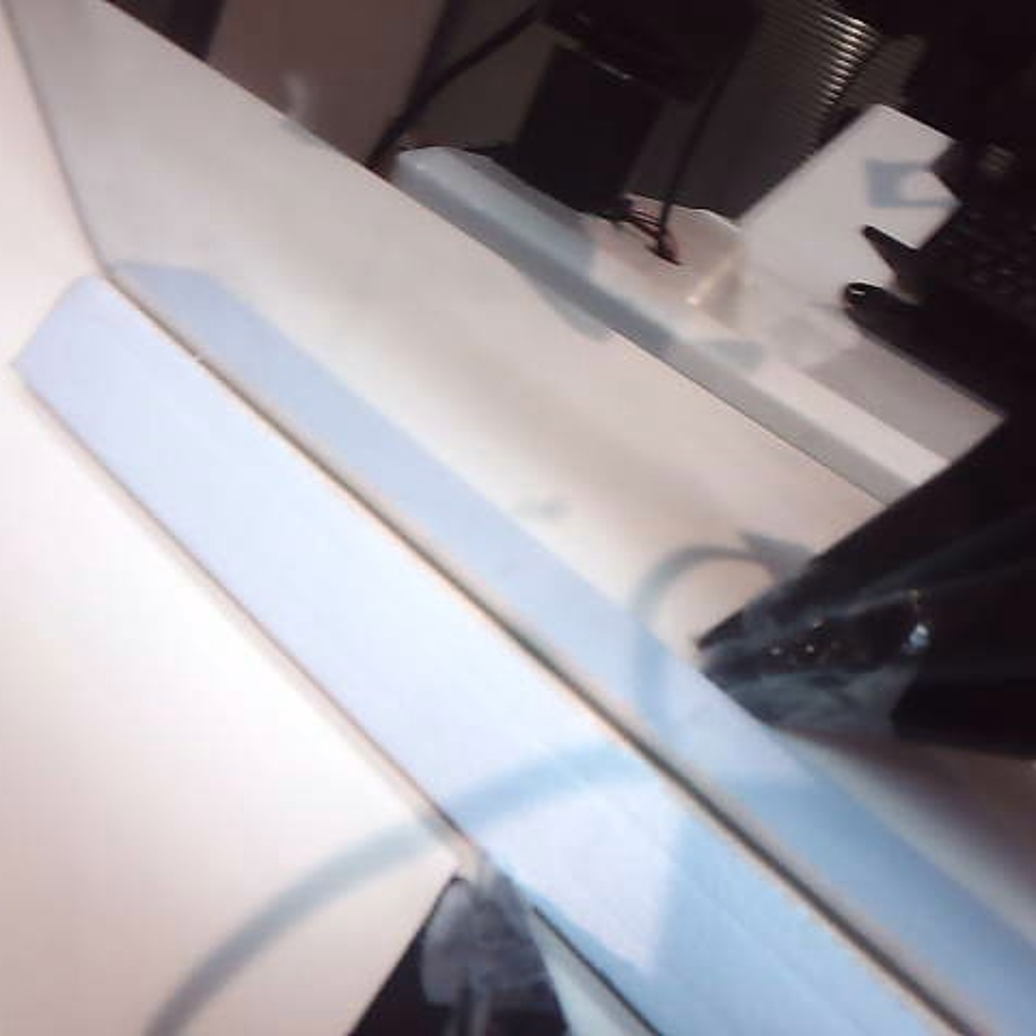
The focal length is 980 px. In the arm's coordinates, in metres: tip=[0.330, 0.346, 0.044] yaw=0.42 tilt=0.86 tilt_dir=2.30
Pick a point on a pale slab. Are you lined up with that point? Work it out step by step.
Pale slab: pixel (296, 562)
Going straight down, the gripper lands at: (494, 891)
Offset right in the picture ≈ -0.026 m
Offset up in the picture ≈ 0.035 m
Picture right, in the arm's axes = (cos(yaw), sin(yaw)) = (cos(0.42), sin(0.42)) = (0.913, 0.408)
Picture up, in the arm's axes = (-sin(yaw), cos(yaw)) = (-0.408, 0.913)
Move = offset right * picture right + offset up * picture up = -0.026 * (0.913, 0.408) + 0.035 * (-0.408, 0.913) = (-0.038, 0.021) m
Target = tip + move = (0.330, 0.346) + (-0.038, 0.021) = (0.292, 0.367) m
Length of the move = sqrt((-0.038)^2 + 0.021^2) = 0.043 m
Lined up (within 0.02 m)? 0.043 >= 0.02, so no
